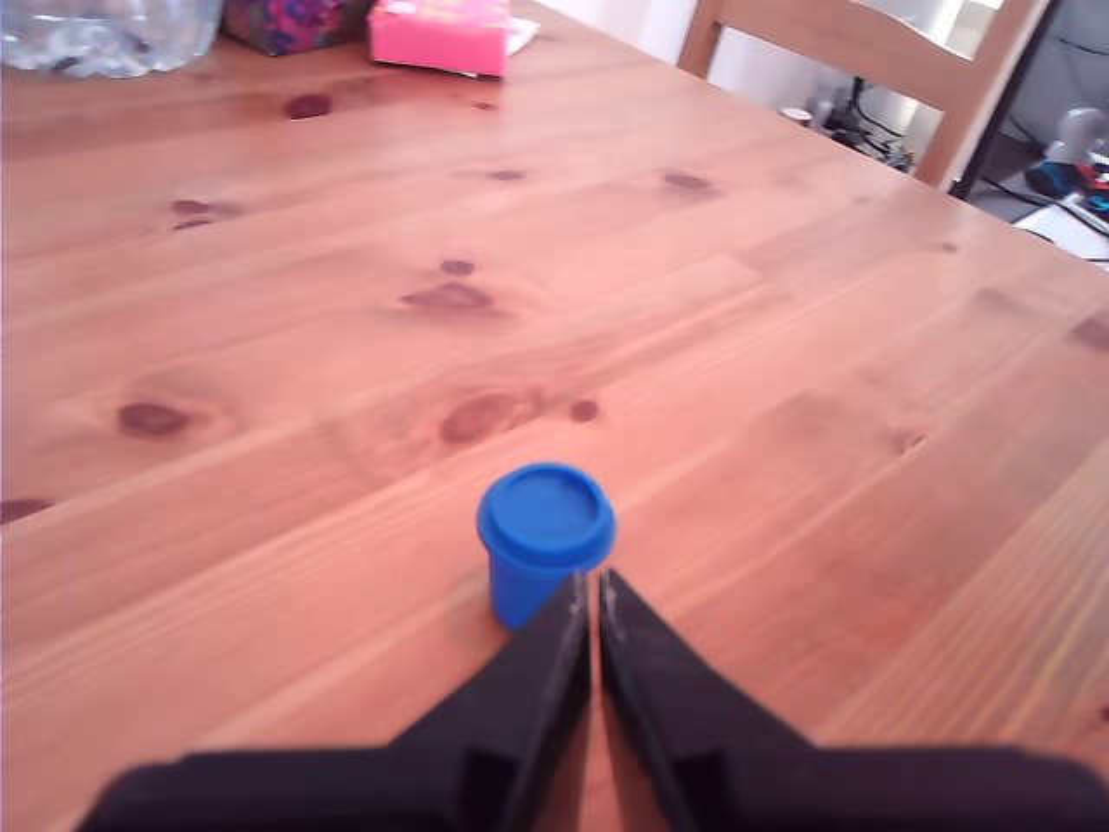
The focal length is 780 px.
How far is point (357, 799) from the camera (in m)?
0.055
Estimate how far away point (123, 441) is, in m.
0.257
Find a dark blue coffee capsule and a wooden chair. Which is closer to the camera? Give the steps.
Dark blue coffee capsule: pixel (544, 539), depth: about 19.5 cm
Wooden chair: pixel (867, 47), depth: about 74.4 cm
Compare the depths: 19.5 < 74.4
Answer: dark blue coffee capsule
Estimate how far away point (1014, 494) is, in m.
0.297
